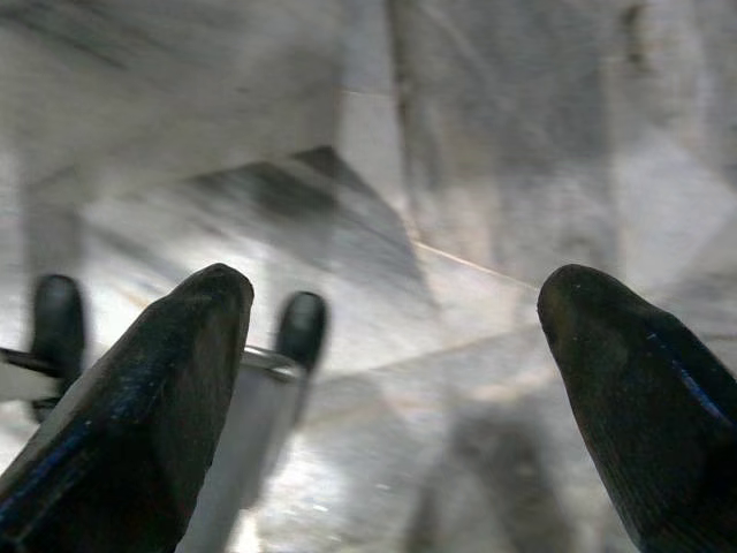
the spot at (105, 262) depth estimate (cm) ... 61
the spot at (557, 355) depth estimate (cm) ... 9
the spot at (420, 154) depth estimate (cm) ... 65
the spot at (548, 225) depth estimate (cm) ... 68
the spot at (196, 256) depth estimate (cm) ... 62
